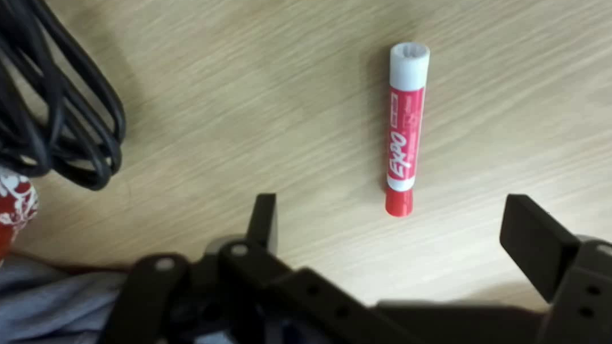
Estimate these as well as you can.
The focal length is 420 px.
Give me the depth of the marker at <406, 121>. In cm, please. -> 21.7
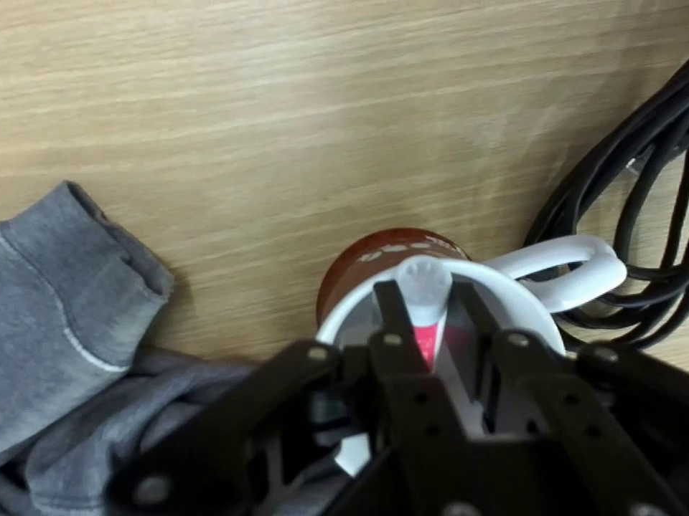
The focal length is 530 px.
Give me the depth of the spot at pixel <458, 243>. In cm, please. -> 27.3
